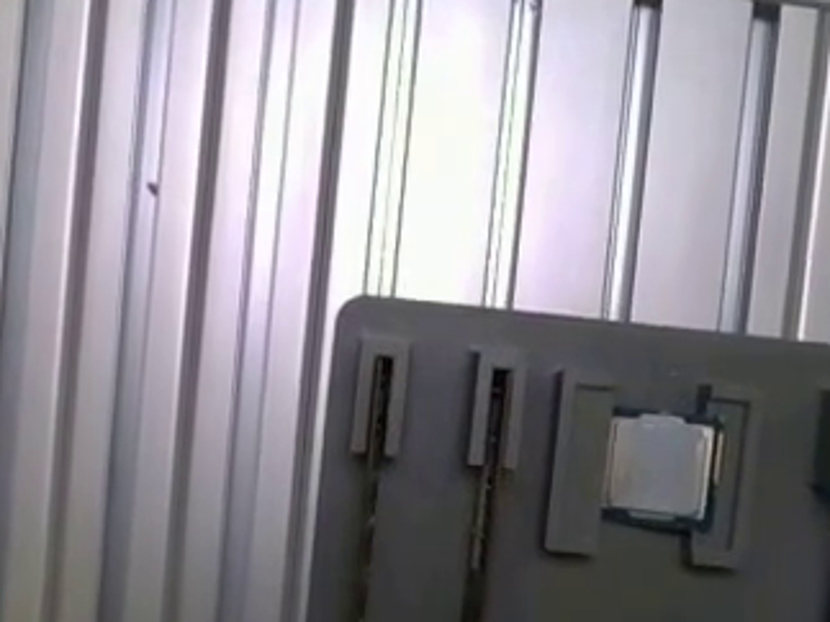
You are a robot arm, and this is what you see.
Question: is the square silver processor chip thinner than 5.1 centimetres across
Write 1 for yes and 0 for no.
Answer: 1

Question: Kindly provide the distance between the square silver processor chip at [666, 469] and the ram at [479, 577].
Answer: Estimated: 6.9 centimetres.

